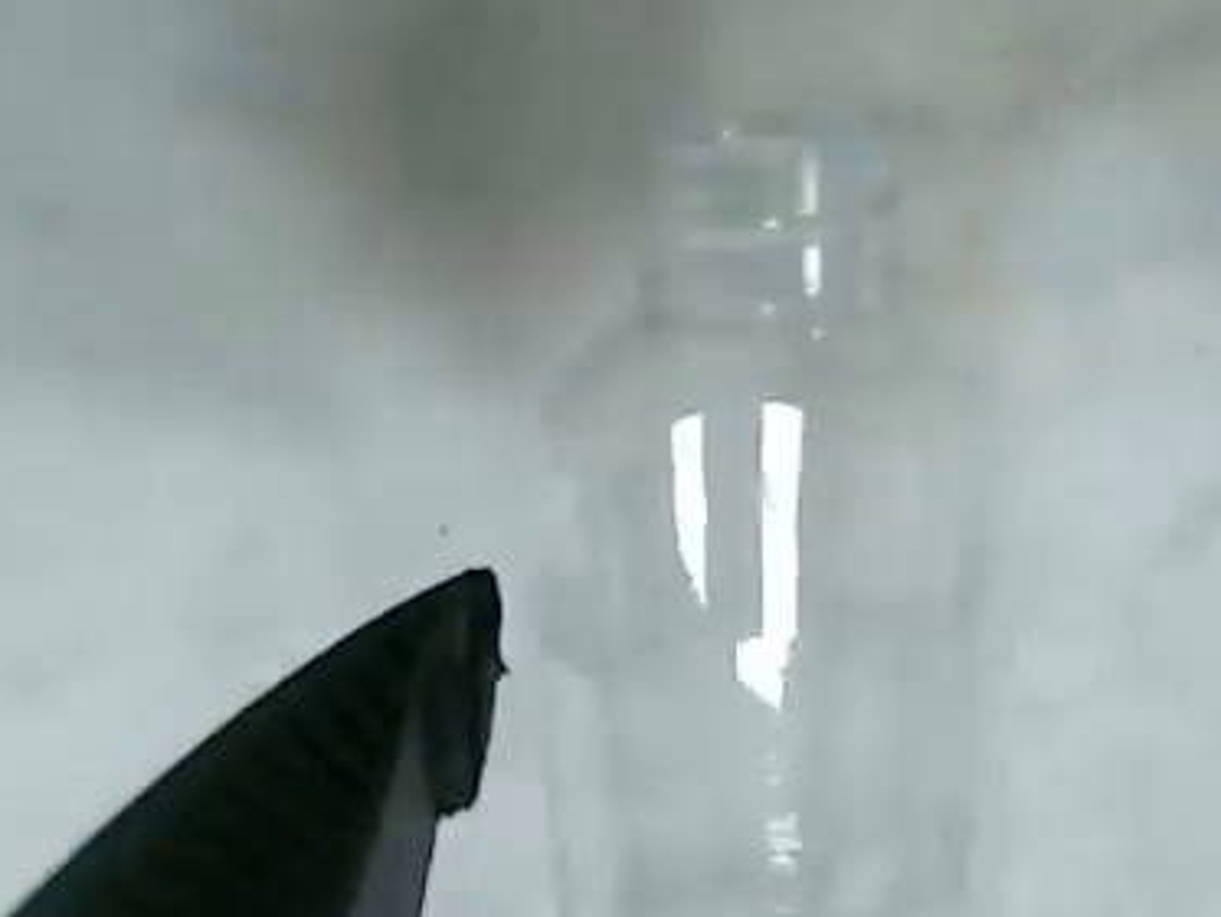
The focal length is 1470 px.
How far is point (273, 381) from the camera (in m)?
0.15
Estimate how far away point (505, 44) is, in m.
0.14
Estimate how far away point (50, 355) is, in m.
0.15
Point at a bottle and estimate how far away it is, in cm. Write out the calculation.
Location: (764, 751)
Endpoints: (575, 690), (971, 684)
Apparent size = √((971 - 575)² + (690 - 684)²) = 396 px
Actual size ≈ 4.4 cm
Depth = focal length × actual size / apparent size = 1470 × 4.4 / 396 = 16.3 cm
